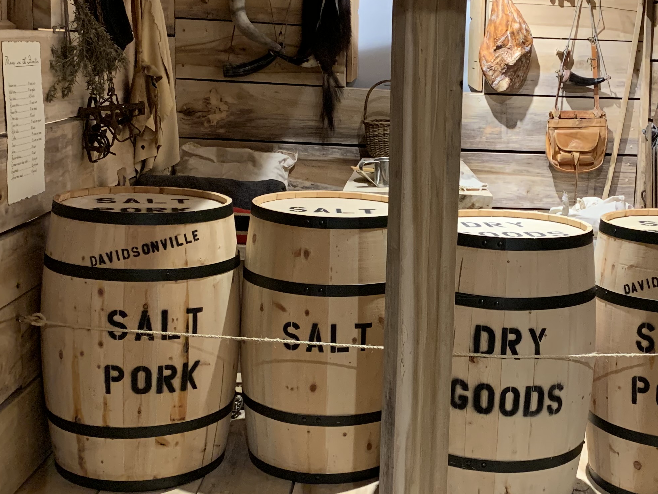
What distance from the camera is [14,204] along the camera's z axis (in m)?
2.73

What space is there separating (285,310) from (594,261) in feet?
2.85

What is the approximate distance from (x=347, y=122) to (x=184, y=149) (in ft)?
2.55

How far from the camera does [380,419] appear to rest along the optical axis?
2.47m

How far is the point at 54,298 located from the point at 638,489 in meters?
1.71

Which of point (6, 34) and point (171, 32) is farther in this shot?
point (171, 32)

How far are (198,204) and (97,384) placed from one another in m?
0.57

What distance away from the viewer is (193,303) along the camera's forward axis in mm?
2671

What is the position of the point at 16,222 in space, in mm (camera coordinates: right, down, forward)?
(-843, -65, 2744)

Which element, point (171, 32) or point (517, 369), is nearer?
point (517, 369)

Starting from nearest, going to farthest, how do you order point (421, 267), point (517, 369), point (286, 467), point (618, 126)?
1. point (421, 267)
2. point (517, 369)
3. point (286, 467)
4. point (618, 126)

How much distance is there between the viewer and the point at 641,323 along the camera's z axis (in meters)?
2.49

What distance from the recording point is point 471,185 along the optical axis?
377 cm

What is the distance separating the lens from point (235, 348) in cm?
287

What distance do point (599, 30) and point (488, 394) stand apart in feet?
8.69

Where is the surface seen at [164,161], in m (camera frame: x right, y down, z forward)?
(-0.67, -0.35, 4.04)

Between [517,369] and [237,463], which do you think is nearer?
[517,369]

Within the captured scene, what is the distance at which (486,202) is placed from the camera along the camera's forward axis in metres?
4.05

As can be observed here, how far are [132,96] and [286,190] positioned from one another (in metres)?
0.79

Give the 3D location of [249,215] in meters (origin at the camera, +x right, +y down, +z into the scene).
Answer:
(-0.25, -0.10, 3.15)

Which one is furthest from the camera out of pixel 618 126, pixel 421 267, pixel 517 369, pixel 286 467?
pixel 618 126

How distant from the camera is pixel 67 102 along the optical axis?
3.10m

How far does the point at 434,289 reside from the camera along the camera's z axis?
1.90 metres
